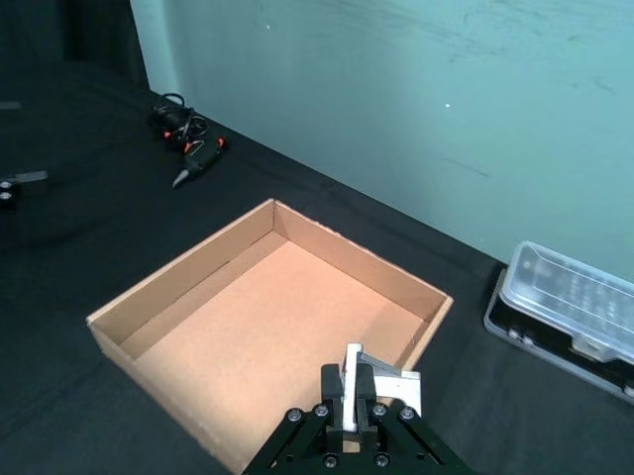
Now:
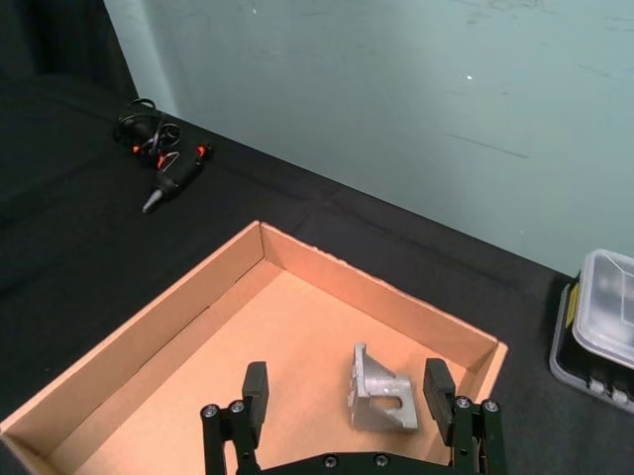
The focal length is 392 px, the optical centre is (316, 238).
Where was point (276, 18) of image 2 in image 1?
[287, 35]
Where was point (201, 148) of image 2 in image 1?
[220, 140]
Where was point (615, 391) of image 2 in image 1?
[525, 337]
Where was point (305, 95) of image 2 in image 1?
[305, 104]
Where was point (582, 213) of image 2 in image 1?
[531, 226]
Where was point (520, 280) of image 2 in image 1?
[470, 264]
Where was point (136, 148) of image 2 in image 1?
[167, 134]
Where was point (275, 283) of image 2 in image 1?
[281, 249]
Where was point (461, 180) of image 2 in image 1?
[434, 191]
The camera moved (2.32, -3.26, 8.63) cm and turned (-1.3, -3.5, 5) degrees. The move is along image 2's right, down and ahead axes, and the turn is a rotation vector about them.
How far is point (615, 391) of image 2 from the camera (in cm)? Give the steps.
Same point in image 1: (525, 337)
Lens distortion: small
Corrected for the turn = (525, 337) rotated by (1.3, 3.5, -5) degrees = (563, 311)
Shift in y = 311 - 391 = -80 px
Pixels from centre = 311 - 238 = 73 px
Depth = (focal length * move down - pixels from centre * move ahead) / shift = (392 * (-3.26) - 73 * 8.63) / (-80) = (-1277.92 - 629.99) / (-80) = -1907.91 / (-80) = 23.8 cm
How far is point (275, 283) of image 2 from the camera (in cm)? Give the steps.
Same point in image 1: (281, 249)
Lens distortion: small
Corrected for the turn = (281, 249) rotated by (1.3, 3.5, -5) degrees = (306, 242)
Shift in y = 242 - 283 = -41 px
Pixels from centre = 242 - 238 = 4 px
Depth = (focal length * move down - pixels from centre * move ahead) / shift = (392 * (-3.26) - 4 * 8.63) / (-41) = (-1277.92 - 34.52) / (-41) = -1312.44 / (-41) = 32.0 cm
